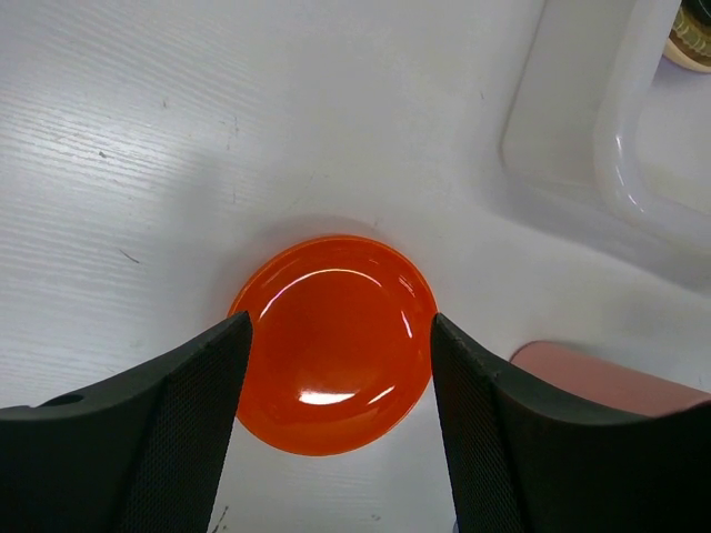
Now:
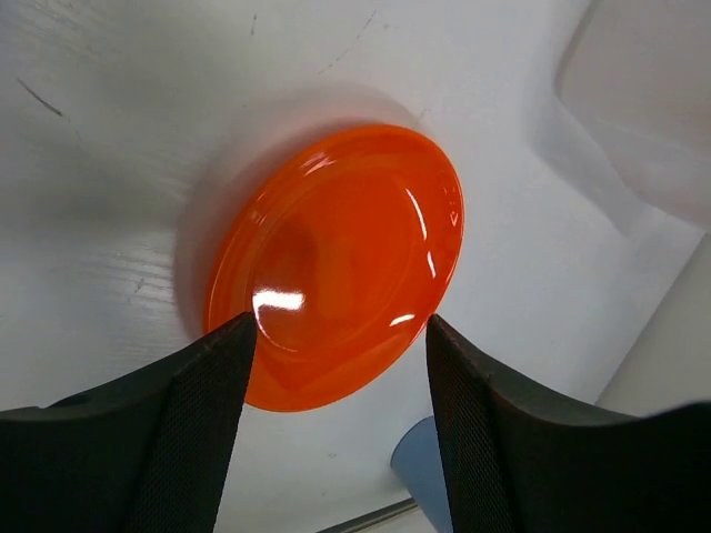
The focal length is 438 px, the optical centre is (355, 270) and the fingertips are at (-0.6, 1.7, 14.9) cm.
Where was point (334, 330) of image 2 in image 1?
[336, 390]
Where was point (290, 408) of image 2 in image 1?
[298, 450]
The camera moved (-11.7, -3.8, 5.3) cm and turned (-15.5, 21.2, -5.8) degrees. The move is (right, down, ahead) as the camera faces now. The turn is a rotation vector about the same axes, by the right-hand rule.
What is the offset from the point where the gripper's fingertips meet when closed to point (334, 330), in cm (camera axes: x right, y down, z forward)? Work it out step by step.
In image 1: (336, 390)
Lens distortion: small
Without the rotation = (336, 390) rotated by (15.5, -21.2, 5.8) degrees = (159, 261)
Shift in x = 159 - 334 = -175 px
Pixels from centre = 159 - 355 = -196 px
Depth = (focal length · move right - pixels from centre · move ahead) / shift = (438 · (-11.7) - (-196) · 5.3) / (-175) = (-5124.6 - (-1038.8)) / (-175) = -4085.8 / (-175) = 23.3 cm
Right of the camera = (x - centre x) · depth / focal length = (334 - 355) · 23.3 / 438 = -1.1 cm
Down from the camera = (y - centre y) · depth / focal length = (330 - 270) · 23.3 / 438 = 3.2 cm
From the fingertips = (right, down, depth) - fingertips = (-1.1, 3.2, 23.3) - (-0.6, 1.7, 14.9) = (-0.5, 1.5, 8.4) cm
Between the fingers? no
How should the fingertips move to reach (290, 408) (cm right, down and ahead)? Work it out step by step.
In image 1: (298, 450)
Lens distortion: small
Without the rotation = (298, 450) rotated by (15.5, -21.2, 5.8) degrees = (113, 320)
Shift in x = 113 - 290 = -177 px
Pixels from centre = 113 - 355 = -242 px
Depth = (focal length · move right - pixels from centre · move ahead) / shift = (438 · (-11.7) - (-242) · 5.3) / (-177) = (-5124.6 - (-1282.6)) / (-177) = -3842 / (-177) = 21.7 cm
Right of the camera = (x - centre x) · depth / focal length = (290 - 355) · 21.7 / 438 = -3.2 cm
Down from the camera = (y - centre y) · depth / focal length = (408 - 270) · 21.7 / 438 = 6.8 cm
From the fingertips = (right, down, depth) - fingertips = (-3.2, 6.8, 21.7) - (-0.6, 1.7, 14.9) = (-2.6, 5.1, 6.8) cm
Between the fingers? no
